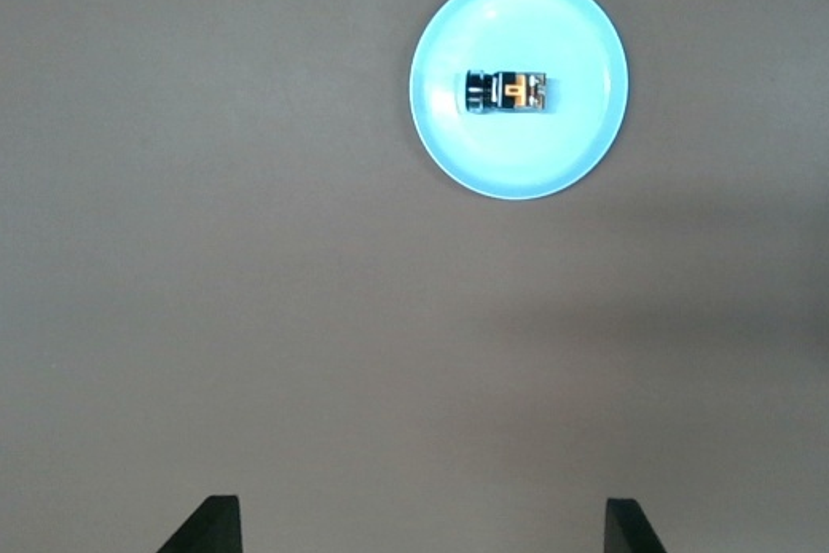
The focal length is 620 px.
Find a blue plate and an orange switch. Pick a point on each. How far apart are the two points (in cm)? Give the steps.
Blue plate: at (466, 141), depth ≈ 55.2 cm
Orange switch: at (509, 90), depth ≈ 51.0 cm
Difference in the image plane ≈ 4.8 cm
Depth difference = 55.2 − 51.0 = 4.2 cm
Distance = √(difference in the image plane² + depth difference²) = √(4.8² + 4.2²) = 6.4 cm
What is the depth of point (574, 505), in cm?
63.9
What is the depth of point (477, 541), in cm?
65.7
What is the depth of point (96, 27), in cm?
55.6
